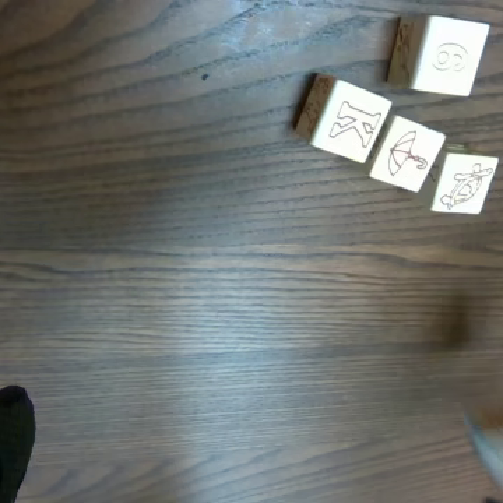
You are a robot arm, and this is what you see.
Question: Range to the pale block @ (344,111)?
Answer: I'd say 0.20 metres.

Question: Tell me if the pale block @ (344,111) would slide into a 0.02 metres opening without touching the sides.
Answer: Nope

